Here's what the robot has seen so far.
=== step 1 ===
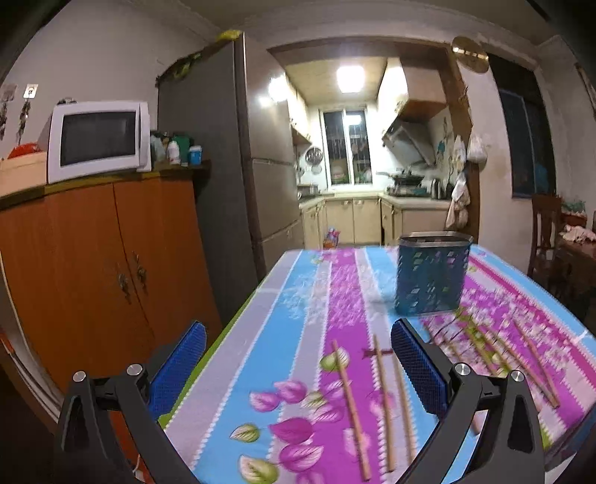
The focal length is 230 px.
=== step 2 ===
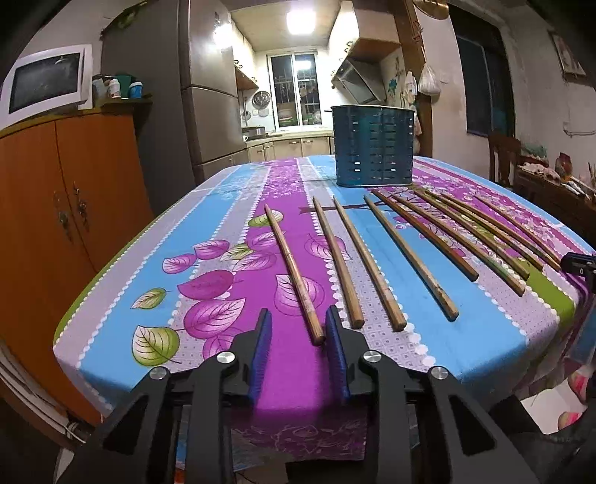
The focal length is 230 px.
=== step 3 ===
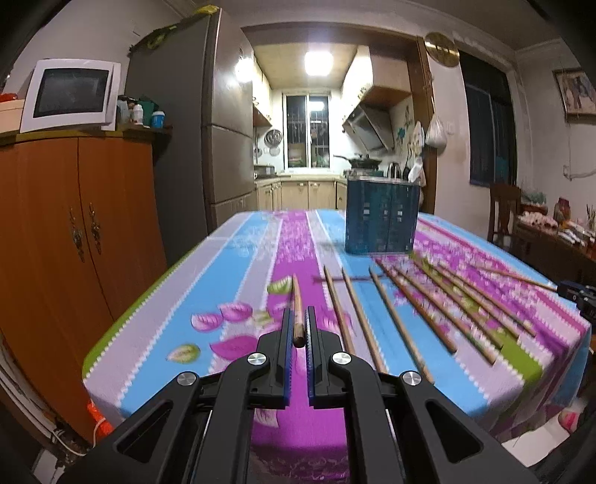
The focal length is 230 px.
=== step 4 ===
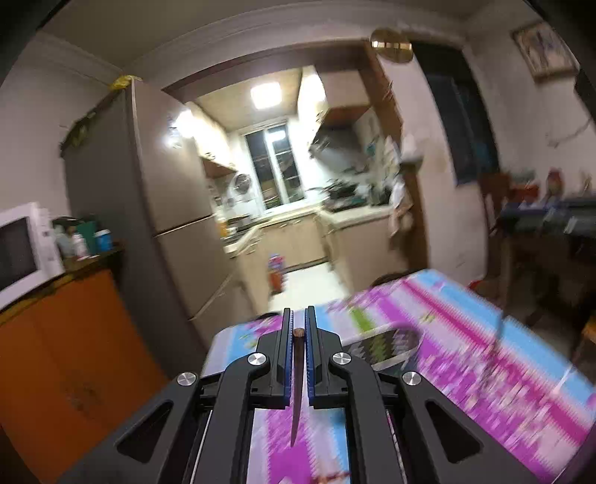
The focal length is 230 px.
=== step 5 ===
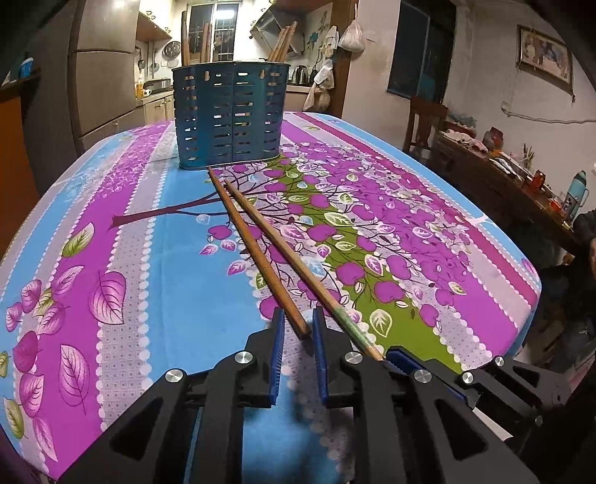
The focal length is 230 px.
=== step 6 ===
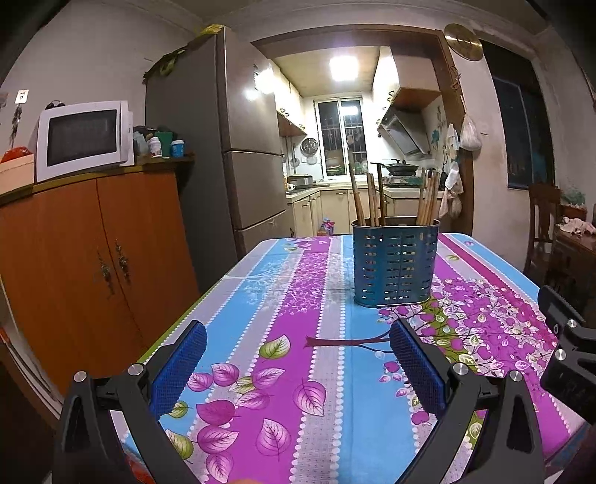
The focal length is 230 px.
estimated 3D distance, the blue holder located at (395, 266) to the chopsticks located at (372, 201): 12.5cm.
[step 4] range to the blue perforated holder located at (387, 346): 32.9cm.
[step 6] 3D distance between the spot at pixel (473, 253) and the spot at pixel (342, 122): 350.7cm.
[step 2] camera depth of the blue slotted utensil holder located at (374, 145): 33.3cm.
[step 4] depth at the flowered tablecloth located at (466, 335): 39.3cm.
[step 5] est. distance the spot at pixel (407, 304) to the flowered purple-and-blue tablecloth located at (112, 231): 27.0cm.
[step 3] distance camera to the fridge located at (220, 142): 90.7cm.
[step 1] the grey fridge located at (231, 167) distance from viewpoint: 92.7cm.
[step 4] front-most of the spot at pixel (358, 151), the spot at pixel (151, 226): The spot at pixel (151, 226).
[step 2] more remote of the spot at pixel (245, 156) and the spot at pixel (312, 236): The spot at pixel (245, 156).
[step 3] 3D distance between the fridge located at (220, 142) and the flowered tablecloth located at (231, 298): 87.3cm.
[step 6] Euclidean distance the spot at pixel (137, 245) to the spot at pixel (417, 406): 90.6cm.
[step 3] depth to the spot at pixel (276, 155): 345.8cm.
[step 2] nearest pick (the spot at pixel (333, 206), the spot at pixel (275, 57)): The spot at pixel (333, 206).
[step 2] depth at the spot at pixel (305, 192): 36.7cm.
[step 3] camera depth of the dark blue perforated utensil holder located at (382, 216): 39.4cm.
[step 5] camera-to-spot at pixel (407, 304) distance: 15.1cm.
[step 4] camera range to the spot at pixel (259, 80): 184.4cm.
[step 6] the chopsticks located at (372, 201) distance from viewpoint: 39.2cm.
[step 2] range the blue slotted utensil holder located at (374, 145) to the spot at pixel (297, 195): 15.5cm.
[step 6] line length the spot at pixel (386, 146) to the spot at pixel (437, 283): 337.6cm.
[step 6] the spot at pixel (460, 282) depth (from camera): 39.7cm.
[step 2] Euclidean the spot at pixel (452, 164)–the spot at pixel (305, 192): 166.5cm.
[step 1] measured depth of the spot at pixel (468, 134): 113.1cm.
